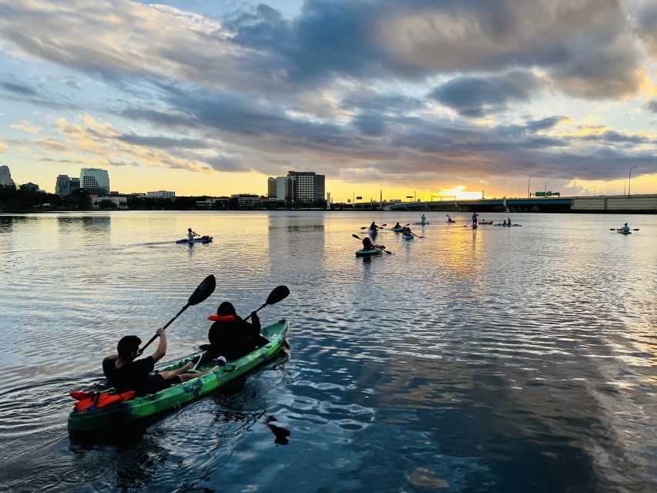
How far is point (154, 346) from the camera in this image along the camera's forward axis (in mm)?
14258

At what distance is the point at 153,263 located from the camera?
34.4 meters

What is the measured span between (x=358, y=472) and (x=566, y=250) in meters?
44.6

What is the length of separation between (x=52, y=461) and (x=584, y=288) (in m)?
24.8

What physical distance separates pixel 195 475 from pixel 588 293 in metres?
21.7

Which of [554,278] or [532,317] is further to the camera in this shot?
[554,278]

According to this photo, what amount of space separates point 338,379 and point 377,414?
2.01m

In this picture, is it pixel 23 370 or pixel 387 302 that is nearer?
pixel 23 370

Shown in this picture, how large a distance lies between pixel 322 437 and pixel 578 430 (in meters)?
5.09

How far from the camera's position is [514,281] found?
2622cm

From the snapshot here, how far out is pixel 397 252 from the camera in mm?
43781

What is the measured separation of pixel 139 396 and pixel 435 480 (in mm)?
5945

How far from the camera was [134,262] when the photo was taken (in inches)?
1368

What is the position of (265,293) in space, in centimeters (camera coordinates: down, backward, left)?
(243, -2253, 324)

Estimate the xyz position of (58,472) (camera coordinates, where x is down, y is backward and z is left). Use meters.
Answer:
(3.75, -7.30, 4.47)

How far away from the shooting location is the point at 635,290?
23.5 meters

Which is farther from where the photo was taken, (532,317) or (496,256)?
(496,256)

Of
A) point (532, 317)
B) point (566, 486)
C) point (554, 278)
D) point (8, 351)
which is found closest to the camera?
point (566, 486)

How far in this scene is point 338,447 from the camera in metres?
8.20

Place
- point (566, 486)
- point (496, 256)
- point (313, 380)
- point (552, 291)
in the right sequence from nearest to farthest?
point (566, 486) < point (313, 380) < point (552, 291) < point (496, 256)

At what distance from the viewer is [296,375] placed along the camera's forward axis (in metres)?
11.6

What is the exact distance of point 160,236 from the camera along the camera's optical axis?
6334 cm

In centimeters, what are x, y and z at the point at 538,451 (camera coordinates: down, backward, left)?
(374, -802, -383)
